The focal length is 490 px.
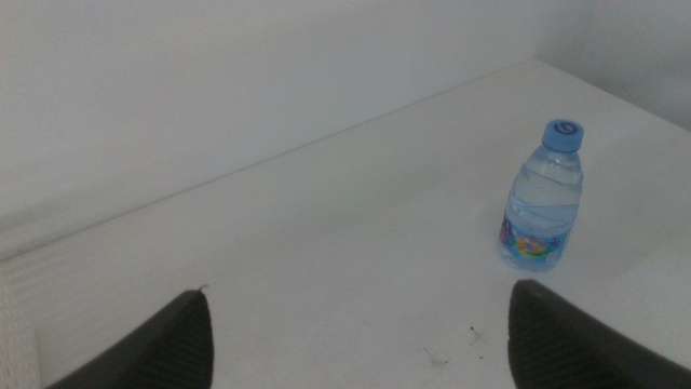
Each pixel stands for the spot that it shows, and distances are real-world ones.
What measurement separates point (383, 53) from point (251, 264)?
0.352 metres

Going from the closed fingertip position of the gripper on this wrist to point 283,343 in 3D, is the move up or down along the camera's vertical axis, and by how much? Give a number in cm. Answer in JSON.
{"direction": "down", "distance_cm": 11.3}

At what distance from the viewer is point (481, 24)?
29.98 inches

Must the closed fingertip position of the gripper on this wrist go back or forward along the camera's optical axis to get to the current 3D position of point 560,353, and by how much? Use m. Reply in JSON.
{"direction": "back", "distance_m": 0.025}

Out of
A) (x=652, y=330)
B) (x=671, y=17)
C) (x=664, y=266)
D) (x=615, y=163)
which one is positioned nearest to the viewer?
(x=652, y=330)

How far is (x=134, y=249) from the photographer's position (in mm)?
582

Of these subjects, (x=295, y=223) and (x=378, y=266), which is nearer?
(x=378, y=266)

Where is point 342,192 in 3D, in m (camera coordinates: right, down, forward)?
(-0.011, -0.006, 0.630)

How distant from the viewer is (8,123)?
495 millimetres

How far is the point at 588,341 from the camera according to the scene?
8.6cm

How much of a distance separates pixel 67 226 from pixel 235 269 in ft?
0.746

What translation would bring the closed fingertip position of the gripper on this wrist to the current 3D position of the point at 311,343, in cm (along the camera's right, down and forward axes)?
(-4.2, 11.2, 35.3)

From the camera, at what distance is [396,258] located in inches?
21.34

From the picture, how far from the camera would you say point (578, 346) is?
0.088 m

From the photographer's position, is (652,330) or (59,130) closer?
(652,330)

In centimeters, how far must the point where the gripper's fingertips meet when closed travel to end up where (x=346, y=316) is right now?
38.3

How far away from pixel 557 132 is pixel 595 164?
0.266m

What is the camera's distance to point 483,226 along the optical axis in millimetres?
569

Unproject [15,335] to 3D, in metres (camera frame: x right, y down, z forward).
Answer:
(-0.293, 0.121, 0.427)

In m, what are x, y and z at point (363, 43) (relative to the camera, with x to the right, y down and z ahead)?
(0.017, -0.209, 0.665)

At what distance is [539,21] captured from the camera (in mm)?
828

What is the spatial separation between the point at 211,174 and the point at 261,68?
0.160 meters

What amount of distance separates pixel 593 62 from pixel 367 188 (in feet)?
1.991

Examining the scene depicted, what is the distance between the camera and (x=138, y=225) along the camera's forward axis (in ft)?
2.008

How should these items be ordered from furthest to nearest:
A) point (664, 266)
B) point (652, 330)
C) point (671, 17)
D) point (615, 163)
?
point (671, 17)
point (615, 163)
point (664, 266)
point (652, 330)

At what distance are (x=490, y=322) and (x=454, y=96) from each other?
41.9cm

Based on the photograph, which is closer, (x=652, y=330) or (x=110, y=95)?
(x=652, y=330)
